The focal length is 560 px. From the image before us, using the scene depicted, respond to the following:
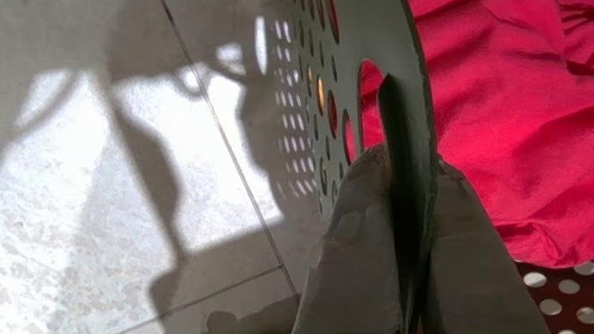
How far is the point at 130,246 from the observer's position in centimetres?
54.0

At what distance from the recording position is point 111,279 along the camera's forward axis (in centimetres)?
54.4

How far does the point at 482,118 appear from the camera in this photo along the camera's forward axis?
1.305 ft

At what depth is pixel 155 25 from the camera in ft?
1.636

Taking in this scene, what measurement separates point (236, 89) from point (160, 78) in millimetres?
66

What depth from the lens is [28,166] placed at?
50.6cm

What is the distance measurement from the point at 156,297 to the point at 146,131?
16.3cm

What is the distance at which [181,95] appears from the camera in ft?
1.696

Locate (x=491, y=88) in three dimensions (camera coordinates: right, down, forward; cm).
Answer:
(14.1, -5.7, 40.1)

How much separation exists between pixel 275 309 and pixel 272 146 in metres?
0.169

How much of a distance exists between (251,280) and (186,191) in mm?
111

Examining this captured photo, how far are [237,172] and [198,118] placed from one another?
6.2 centimetres

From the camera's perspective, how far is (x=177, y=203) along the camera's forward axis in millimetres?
540

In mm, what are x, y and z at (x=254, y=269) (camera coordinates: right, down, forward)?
(-42, 103, 568)

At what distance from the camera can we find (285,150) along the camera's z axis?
0.547m

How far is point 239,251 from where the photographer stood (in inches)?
22.16

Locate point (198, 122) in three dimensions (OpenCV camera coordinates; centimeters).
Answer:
(-8.8, -4.0, 52.5)

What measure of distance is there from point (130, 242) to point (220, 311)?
0.365 feet
